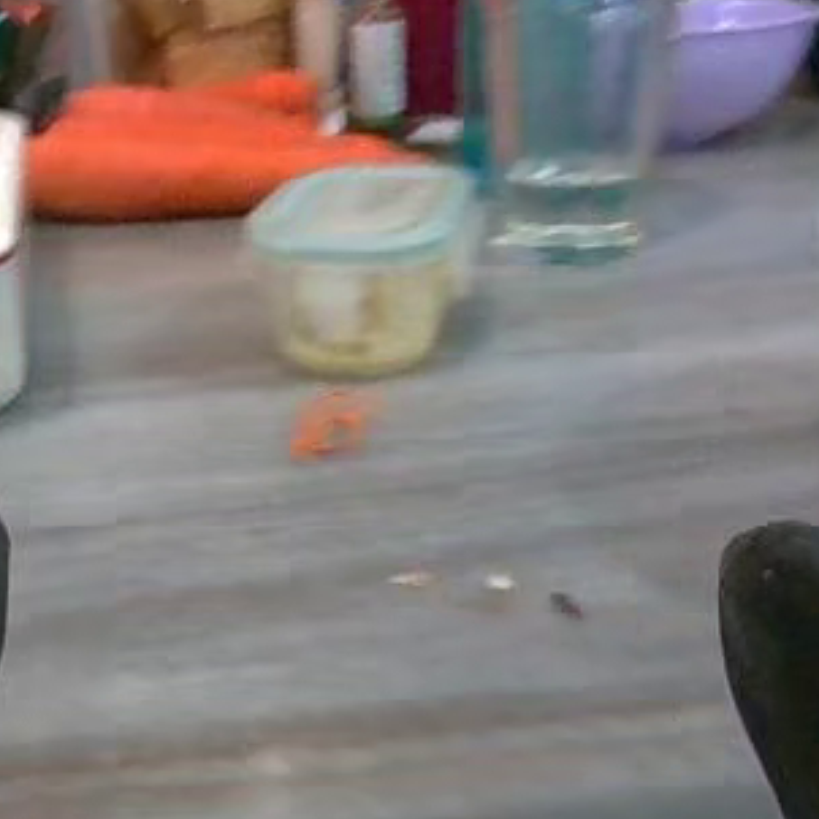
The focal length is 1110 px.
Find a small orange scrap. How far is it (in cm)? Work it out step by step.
Pixel: (334, 421)
Opposite edges: (296, 425), (367, 425)
Size in pixels = 367 - 296 = 71 px
Actual size ≈ 2.0 cm
Depth = focal length * actual size / size in pixels = 1110 * 2.0 / 71 = 31.3 cm
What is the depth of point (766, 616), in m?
0.093
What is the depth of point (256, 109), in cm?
56.0
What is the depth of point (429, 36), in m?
0.617
